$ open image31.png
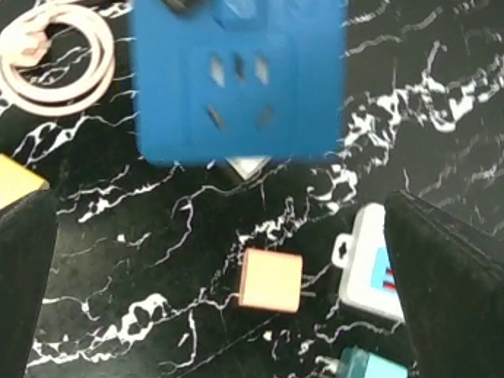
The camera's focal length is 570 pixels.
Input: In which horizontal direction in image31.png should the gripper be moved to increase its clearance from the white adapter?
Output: left
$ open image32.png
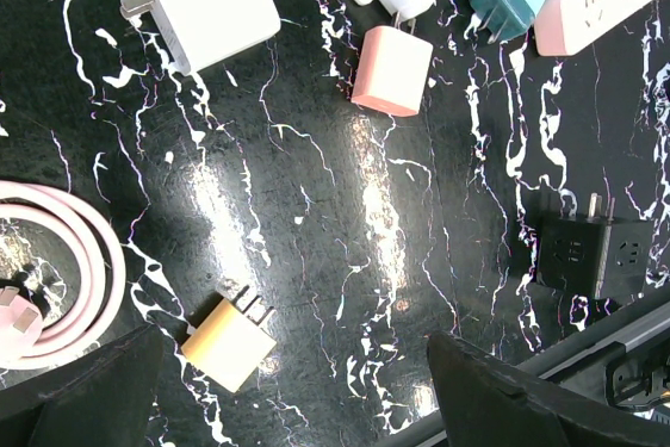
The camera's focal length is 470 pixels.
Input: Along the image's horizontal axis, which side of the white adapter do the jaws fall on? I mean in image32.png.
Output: right
